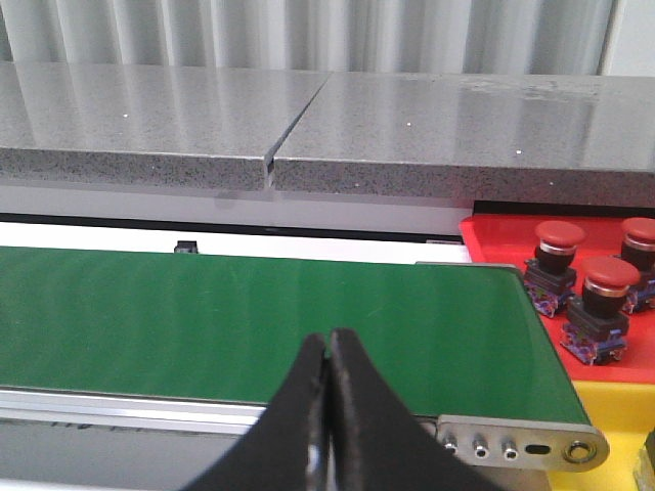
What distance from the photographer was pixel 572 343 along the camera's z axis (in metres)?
0.388

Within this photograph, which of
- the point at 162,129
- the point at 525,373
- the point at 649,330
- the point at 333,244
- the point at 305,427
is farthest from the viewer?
the point at 162,129

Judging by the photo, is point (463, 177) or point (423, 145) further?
point (423, 145)

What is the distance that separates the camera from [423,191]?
52.8 centimetres

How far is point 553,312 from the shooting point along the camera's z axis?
0.426 metres

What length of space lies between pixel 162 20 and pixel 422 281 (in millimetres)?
971

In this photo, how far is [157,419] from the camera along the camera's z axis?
261 mm

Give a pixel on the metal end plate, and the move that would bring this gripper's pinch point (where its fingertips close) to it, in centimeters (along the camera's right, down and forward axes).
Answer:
(512, 447), offset (8.7, 7.1, 12.8)

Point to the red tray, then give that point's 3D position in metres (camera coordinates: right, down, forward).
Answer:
(491, 240), at (0.181, 0.008, 0.547)

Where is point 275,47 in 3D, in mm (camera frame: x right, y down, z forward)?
(-104, -400, 1086)

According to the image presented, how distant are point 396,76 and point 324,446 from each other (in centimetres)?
100.5

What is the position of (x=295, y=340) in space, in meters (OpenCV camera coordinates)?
(-0.017, 0.063, 0.299)

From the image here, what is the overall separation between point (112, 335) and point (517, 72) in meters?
1.032

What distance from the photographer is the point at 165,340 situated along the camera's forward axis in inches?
11.76

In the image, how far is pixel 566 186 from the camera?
1.666 ft

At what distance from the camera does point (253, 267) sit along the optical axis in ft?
1.226

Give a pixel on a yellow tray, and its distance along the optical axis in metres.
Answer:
(614, 409), 0.321 metres

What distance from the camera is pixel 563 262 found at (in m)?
0.414

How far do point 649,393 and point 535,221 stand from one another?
0.812 feet
